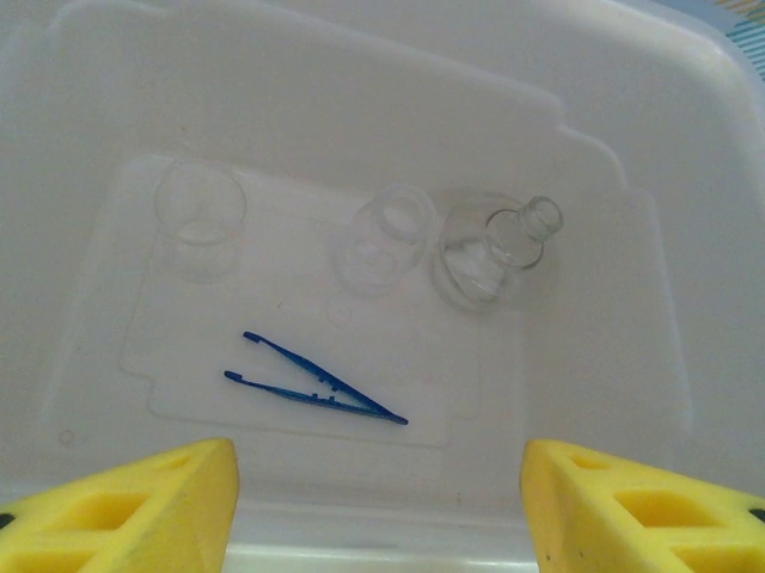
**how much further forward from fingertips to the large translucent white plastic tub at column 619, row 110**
Something like 18.3 centimeters.

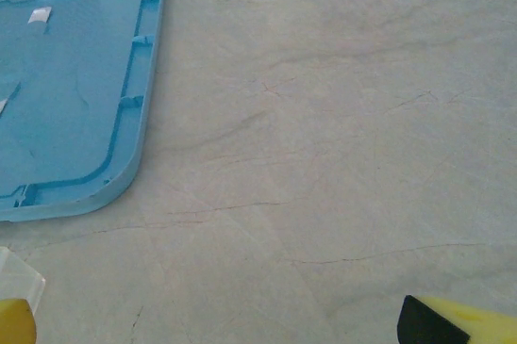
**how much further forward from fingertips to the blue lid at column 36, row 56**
Something like 25.2 centimeters.

